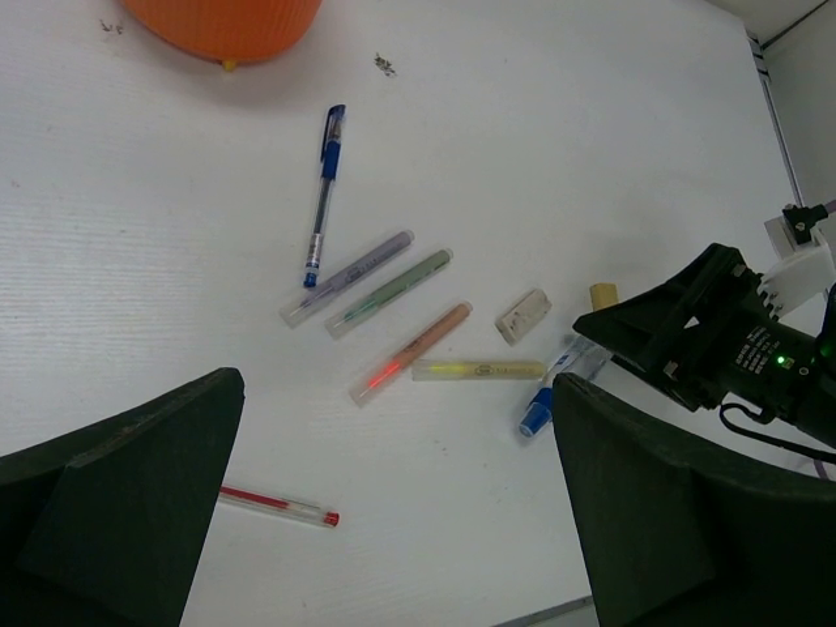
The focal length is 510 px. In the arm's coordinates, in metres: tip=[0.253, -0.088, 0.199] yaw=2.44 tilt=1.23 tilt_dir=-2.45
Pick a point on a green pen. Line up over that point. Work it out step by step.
Green pen: at (361, 310)
Spot straight below the gripper: (261, 432)
Offset right in the picture ≈ 0.060 m
Offset up in the picture ≈ 0.086 m
Picture right, in the arm's axes = (cos(yaw), sin(yaw)) = (cos(2.44), sin(2.44)) = (-0.764, 0.645)
Picture up, in the arm's axes = (-sin(yaw), cos(yaw)) = (-0.645, -0.764)
Move = offset right × picture right + offset up × picture up = 0.060 × (-0.764, 0.645) + 0.086 × (-0.645, -0.764) = (-0.101, -0.027) m
Goal = tip + move = (0.253, -0.088) + (-0.101, -0.027) = (0.152, -0.115) m
Distance to move = √((-0.101)² + (-0.027)²) = 0.105 m
Lined up already (within 0.02 m)? 0.105 ≥ 0.02, so no
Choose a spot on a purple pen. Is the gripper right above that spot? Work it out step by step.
Purple pen: at (297, 312)
Spot straight below the gripper: (261, 432)
Offset right in the picture ≈ 0.016 m
Offset up in the picture ≈ 0.077 m
Picture right, in the arm's axes = (cos(yaw), sin(yaw)) = (cos(2.44), sin(2.44)) = (-0.764, 0.645)
Picture up, in the arm's axes = (-sin(yaw), cos(yaw)) = (-0.645, -0.764)
Move = offset right × picture right + offset up × picture up = 0.016 × (-0.764, 0.645) + 0.077 × (-0.645, -0.764) = (-0.062, -0.049) m
Goal = tip + move = (0.253, -0.088) + (-0.062, -0.049) = (0.191, -0.137) m
Distance to move = √((-0.062)² + (-0.049)²) = 0.079 m
Lined up (within 0.02 m)? 0.079 ≥ 0.02, so no
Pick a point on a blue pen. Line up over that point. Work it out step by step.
Blue pen: at (332, 137)
Spot straight below the gripper: (261, 432)
Offset right in the picture ≈ 0.030 m
Offset up in the picture ≈ 0.215 m
Picture right, in the arm's axes = (cos(yaw), sin(yaw)) = (cos(2.44), sin(2.44)) = (-0.764, 0.645)
Picture up, in the arm's axes = (-sin(yaw), cos(yaw)) = (-0.645, -0.764)
Move = offset right × picture right + offset up × picture up = 0.030 × (-0.764, 0.645) + 0.215 × (-0.645, -0.764) = (-0.162, -0.145) m
Goal = tip + move = (0.253, -0.088) + (-0.162, -0.145) = (0.091, -0.233) m
Distance to move = √((-0.162)² + (-0.145)²) = 0.217 m
Lined up already (within 0.02 m)? 0.217 ≥ 0.02, so no
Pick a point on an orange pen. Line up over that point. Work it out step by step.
Orange pen: at (434, 333)
Spot straight below the gripper: (261, 432)
Offset right in the picture ≈ 0.116 m
Offset up in the picture ≈ 0.075 m
Picture right, in the arm's axes = (cos(yaw), sin(yaw)) = (cos(2.44), sin(2.44)) = (-0.764, 0.645)
Picture up, in the arm's axes = (-sin(yaw), cos(yaw)) = (-0.645, -0.764)
Move = offset right × picture right + offset up × picture up = 0.116 × (-0.764, 0.645) + 0.075 × (-0.645, -0.764) = (-0.137, 0.018) m
Goal = tip + move = (0.253, -0.088) + (-0.137, 0.018) = (0.116, -0.070) m
Distance to move = √((-0.137)² + 0.018²) = 0.138 m
Lined up already (within 0.02 m)? 0.138 ≥ 0.02, so no
